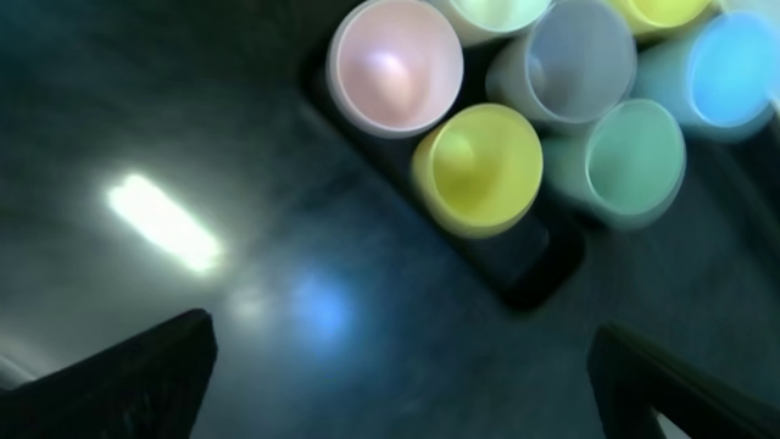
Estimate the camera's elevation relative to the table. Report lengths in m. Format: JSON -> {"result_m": 0.322}
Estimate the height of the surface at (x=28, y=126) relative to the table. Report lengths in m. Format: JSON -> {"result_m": 0.000}
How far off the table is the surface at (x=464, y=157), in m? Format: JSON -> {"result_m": 0.056}
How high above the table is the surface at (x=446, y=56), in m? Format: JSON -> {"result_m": 0.084}
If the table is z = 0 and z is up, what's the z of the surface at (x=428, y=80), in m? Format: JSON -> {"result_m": 0.066}
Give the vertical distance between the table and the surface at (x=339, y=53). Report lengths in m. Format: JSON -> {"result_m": 0.092}
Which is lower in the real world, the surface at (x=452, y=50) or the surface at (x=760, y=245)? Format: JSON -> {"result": "surface at (x=760, y=245)"}
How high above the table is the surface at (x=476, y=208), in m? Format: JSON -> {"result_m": 0.074}
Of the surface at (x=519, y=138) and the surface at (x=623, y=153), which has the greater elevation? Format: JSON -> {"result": "surface at (x=519, y=138)"}
